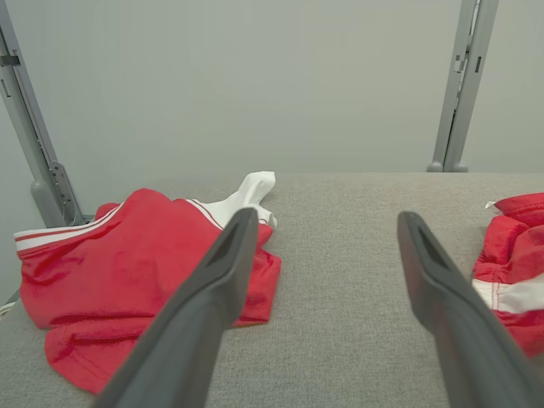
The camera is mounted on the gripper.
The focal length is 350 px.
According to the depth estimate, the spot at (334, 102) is 81.5 cm from the camera.
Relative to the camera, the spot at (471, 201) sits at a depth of 42.5 cm.
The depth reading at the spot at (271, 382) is 24.7 cm.
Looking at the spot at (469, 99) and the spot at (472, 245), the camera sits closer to the spot at (472, 245).
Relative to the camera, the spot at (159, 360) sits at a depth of 6.4 cm.
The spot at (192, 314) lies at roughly 7.2 cm from the camera.
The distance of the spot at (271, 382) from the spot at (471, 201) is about 34.0 cm.
